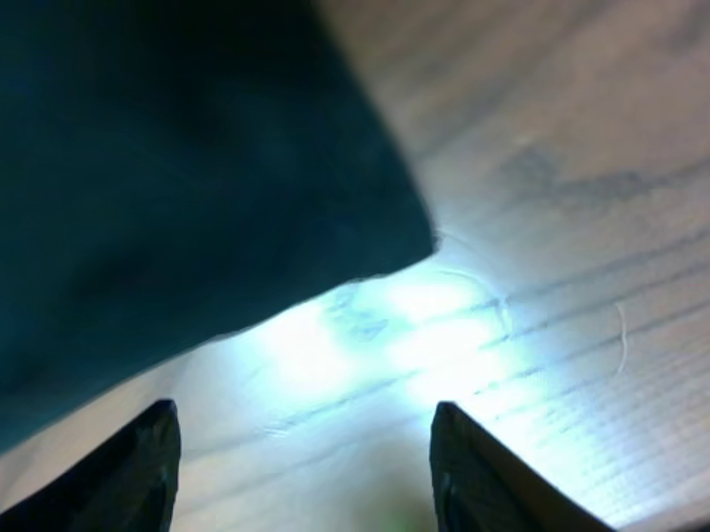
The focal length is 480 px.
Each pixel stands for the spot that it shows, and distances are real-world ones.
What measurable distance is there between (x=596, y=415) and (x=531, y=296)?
0.064m

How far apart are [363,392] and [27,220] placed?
129mm

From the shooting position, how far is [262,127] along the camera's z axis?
0.136 m

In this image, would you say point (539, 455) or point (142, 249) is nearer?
point (142, 249)

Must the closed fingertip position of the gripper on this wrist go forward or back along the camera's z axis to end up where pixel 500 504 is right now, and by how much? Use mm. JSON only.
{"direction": "back", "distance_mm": 28}

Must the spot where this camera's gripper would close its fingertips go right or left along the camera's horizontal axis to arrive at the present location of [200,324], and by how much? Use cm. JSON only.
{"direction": "left", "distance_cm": 4.4}

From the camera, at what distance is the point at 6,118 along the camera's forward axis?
127 mm

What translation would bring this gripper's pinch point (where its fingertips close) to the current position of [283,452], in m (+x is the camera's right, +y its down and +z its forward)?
(-0.019, 0.041, 0.097)

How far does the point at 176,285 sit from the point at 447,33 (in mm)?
111

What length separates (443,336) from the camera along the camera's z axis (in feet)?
0.567

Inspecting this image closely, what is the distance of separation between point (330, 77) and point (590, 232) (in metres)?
0.095

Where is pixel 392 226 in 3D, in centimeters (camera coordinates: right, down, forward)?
(1.1, -1.2, 15.3)

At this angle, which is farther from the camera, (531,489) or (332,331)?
(332,331)

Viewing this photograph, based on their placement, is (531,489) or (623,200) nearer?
(531,489)

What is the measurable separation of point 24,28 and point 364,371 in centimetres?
14.9

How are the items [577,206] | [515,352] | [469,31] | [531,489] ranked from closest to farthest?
1. [531,489]
2. [469,31]
3. [577,206]
4. [515,352]

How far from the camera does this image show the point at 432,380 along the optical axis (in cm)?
18.1

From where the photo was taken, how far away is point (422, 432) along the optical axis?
19.2 cm

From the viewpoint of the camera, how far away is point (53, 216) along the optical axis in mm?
141

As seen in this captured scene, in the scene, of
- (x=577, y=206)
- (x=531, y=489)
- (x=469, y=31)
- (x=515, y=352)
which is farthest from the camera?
(x=515, y=352)

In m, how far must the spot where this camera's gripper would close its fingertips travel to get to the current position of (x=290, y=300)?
0.072

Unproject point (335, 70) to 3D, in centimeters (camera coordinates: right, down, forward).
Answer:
(-0.6, -5.4, 13.1)

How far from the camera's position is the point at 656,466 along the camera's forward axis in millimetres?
209

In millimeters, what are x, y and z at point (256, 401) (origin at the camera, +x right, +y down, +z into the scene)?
(-37, 51, 179)

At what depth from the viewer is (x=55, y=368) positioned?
0.543 feet

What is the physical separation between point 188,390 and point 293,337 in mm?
47

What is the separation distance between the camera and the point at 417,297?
16.5 centimetres
